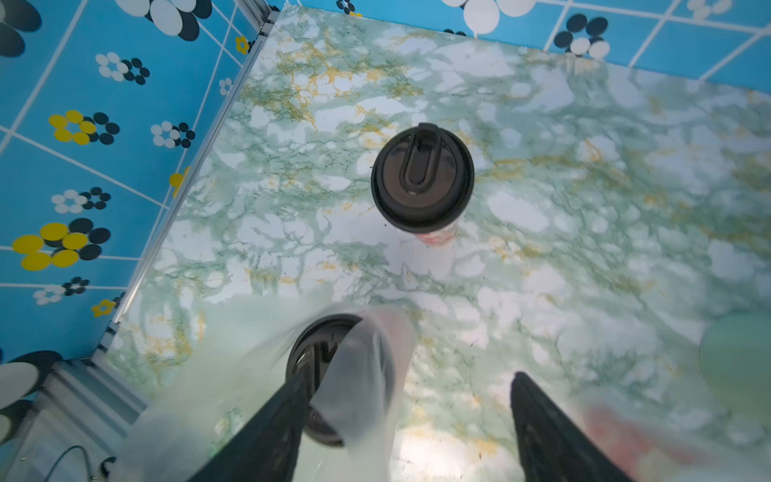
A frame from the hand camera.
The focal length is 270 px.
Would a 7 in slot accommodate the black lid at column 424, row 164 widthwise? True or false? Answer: true
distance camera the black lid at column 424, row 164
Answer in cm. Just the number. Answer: 21.6
